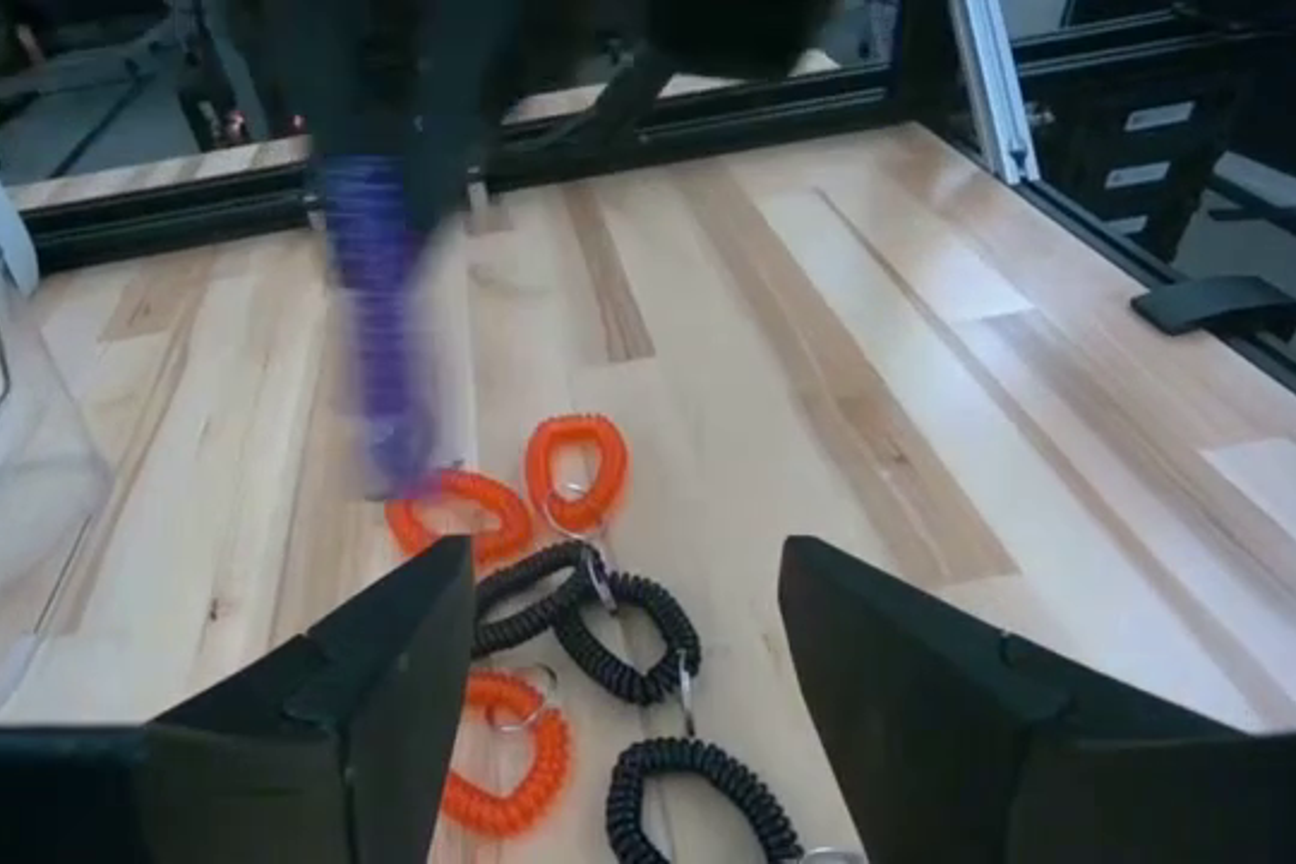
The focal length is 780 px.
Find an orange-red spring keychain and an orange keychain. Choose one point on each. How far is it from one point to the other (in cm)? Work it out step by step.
Orange-red spring keychain: pixel (574, 514), depth ≈ 30.1 cm
Orange keychain: pixel (500, 543), depth ≈ 29.4 cm
Offset across the image ≈ 3.0 cm
Depth offset = 30.1 − 29.4 = 0.7 cm
Distance = √(offset across the image² + depth offset²) = √(3.0² + 0.7²) = 3.1 cm
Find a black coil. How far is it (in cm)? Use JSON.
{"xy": [656, 757], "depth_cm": 22.2}
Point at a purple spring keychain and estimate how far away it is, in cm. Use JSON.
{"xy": [361, 176], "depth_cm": 14.7}
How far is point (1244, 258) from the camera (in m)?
1.97
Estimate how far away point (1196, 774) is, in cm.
4.5
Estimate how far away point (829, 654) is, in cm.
9.1
